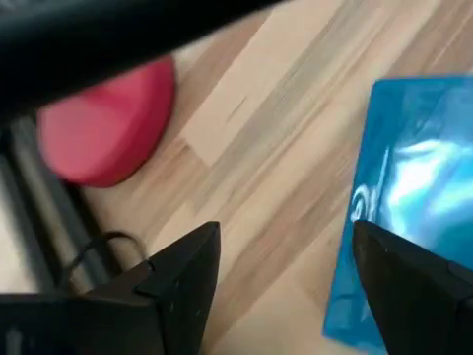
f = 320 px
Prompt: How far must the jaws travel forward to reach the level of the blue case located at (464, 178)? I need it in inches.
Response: About 1.5 inches along the axis.

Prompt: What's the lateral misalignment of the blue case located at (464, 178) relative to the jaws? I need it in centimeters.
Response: Around 8.2 centimeters to the right.

